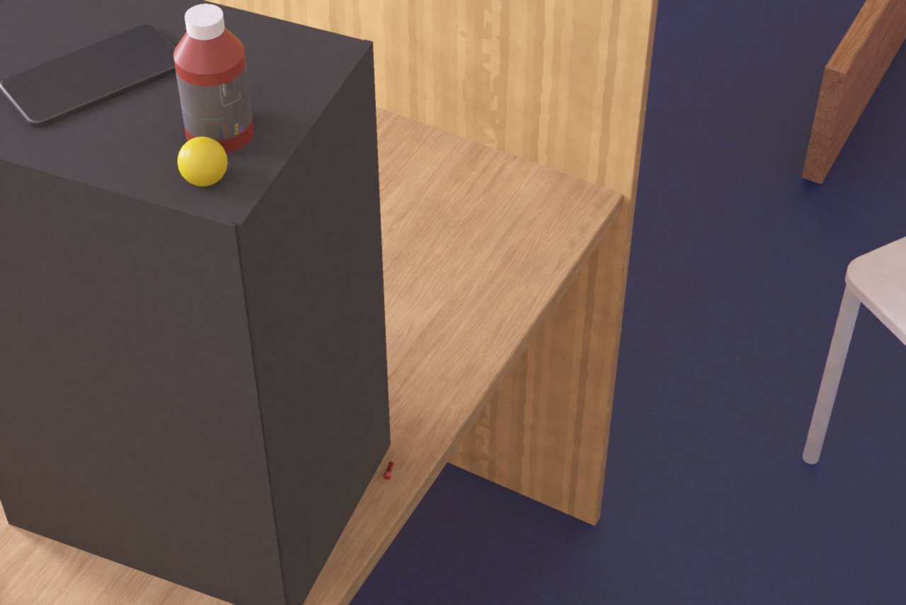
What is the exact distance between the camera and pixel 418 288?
202.3cm

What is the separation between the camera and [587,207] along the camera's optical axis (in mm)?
2127

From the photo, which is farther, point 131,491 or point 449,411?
point 449,411

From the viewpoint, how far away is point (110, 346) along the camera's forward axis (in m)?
1.450

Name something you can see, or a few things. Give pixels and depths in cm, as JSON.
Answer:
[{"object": "bottle", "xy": [213, 80], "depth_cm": 127.0}]

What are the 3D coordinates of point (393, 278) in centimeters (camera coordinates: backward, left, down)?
(-203.5, 7.6, -3.0)

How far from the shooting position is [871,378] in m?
2.910

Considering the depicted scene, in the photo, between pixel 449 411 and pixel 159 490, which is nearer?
pixel 159 490

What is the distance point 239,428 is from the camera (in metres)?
1.460

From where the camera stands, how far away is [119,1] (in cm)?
147.5

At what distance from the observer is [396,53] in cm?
218.6

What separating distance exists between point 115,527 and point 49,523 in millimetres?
97

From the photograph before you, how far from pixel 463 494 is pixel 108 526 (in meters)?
1.116

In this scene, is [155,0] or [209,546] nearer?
[155,0]

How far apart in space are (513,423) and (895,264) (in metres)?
0.656

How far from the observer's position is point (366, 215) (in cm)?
154.5

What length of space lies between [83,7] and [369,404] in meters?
0.525

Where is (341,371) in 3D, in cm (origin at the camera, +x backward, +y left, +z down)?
(-160.4, 11.2, 7.0)
